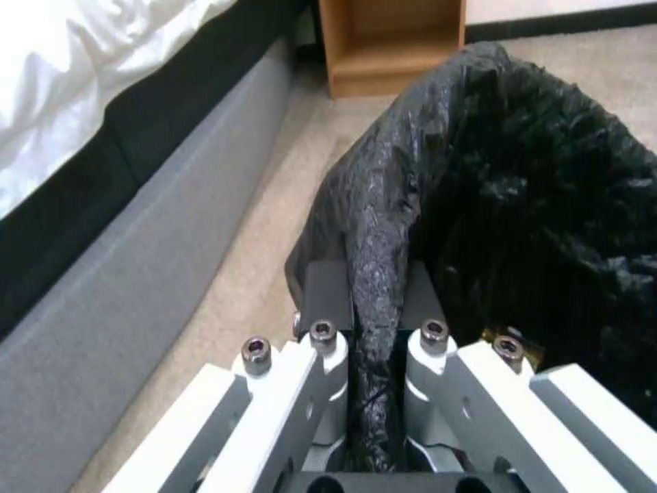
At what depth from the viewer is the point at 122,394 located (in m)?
0.489

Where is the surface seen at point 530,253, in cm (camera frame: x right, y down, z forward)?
(11.7, 0.2, 19.5)

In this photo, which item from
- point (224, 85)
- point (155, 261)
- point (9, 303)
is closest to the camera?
point (9, 303)

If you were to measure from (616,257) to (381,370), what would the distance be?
16.1 centimetres

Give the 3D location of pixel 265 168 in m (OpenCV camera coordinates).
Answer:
(-0.171, -0.158, 0.880)

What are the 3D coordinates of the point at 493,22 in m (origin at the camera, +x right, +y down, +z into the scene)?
(0.553, -0.578, 1.134)

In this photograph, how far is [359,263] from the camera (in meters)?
0.114

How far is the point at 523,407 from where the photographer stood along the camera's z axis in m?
0.072

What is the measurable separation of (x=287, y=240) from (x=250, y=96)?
0.958ft

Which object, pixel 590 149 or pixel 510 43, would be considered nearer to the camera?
pixel 590 149

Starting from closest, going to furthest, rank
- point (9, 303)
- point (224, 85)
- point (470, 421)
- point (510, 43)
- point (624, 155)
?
point (470, 421) → point (624, 155) → point (9, 303) → point (224, 85) → point (510, 43)

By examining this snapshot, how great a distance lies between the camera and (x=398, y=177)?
0.409 ft

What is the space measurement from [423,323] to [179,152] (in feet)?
1.904

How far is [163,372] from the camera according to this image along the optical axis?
21.15 inches

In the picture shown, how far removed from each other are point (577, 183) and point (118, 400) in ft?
1.875

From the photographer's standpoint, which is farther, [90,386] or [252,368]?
[90,386]

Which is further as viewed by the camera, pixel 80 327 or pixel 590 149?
pixel 80 327

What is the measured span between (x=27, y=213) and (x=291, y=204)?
47.5 centimetres

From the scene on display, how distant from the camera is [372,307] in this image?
0.352ft

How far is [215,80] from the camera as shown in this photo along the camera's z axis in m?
0.665

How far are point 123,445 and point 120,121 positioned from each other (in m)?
0.342

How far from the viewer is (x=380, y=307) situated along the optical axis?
107 mm

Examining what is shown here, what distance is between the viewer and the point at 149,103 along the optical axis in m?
0.509
